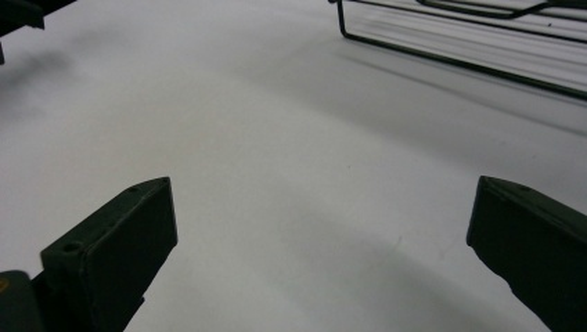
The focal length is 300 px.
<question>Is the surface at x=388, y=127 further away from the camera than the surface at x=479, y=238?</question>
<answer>Yes.</answer>
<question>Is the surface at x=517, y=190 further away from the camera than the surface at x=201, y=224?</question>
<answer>No.</answer>
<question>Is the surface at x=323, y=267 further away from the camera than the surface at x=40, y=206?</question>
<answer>No.</answer>
